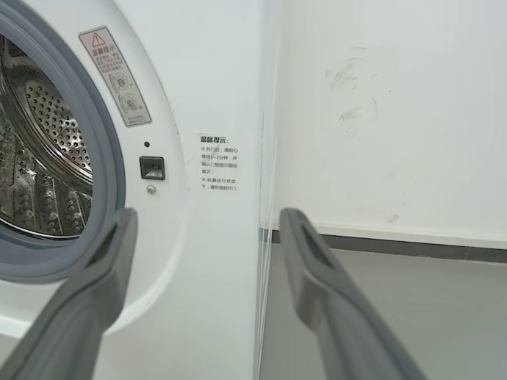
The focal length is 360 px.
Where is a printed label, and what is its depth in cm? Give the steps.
Pixel: (98, 42)
Edges: (92, 30), (142, 123)
Span in pixels = sqrt((142 - 92)**2 + (123 - 30)**2) = 106 px
Actual span ~ 8.3 cm
Distance = focal length * actual span / span in pixels = 360 * 8.3 / 106 = 28.2 cm
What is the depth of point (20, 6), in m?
0.291
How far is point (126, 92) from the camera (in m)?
0.305
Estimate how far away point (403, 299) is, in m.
0.816
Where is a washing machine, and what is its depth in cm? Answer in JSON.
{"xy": [10, 79], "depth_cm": 75.8}
